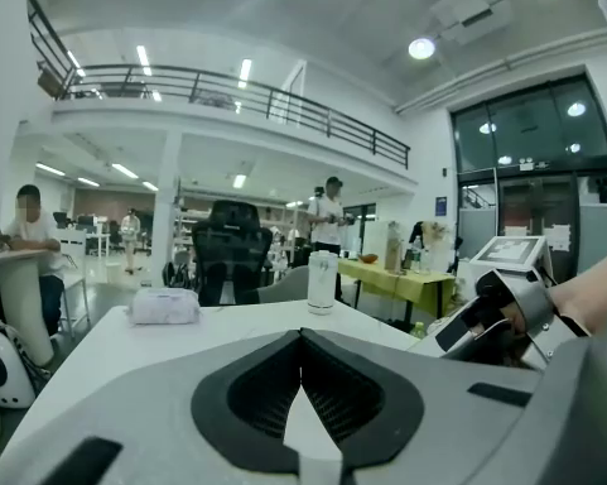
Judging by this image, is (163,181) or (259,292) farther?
(163,181)

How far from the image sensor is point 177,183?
2446 millimetres

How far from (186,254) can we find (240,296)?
7.507 feet

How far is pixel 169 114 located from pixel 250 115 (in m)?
1.295

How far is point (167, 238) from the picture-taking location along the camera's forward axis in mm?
2353

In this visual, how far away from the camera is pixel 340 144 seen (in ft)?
11.529

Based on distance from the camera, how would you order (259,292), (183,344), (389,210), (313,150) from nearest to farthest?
(183,344) → (259,292) → (313,150) → (389,210)

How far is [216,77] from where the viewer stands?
9.007 feet

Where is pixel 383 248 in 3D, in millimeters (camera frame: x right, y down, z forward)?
(2186, 162, 5069)

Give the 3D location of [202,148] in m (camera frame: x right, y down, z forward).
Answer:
(-1.816, -1.705, 2.970)

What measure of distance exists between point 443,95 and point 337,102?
2.861 m

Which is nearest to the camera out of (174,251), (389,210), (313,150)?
(174,251)

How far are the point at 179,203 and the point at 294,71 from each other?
4396 mm

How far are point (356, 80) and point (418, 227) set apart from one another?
4.082m

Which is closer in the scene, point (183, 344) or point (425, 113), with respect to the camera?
point (183, 344)

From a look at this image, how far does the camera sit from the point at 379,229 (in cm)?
521.0

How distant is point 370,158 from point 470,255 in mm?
3217

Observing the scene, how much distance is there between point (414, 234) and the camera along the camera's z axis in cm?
444.5

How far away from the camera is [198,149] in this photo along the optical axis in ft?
9.856

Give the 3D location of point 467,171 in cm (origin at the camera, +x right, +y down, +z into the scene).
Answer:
(407.1, -172.5, 374.8)

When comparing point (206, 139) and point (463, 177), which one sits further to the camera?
point (463, 177)

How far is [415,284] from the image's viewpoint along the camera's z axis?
122.7 cm

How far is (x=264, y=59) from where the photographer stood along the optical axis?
12.349ft
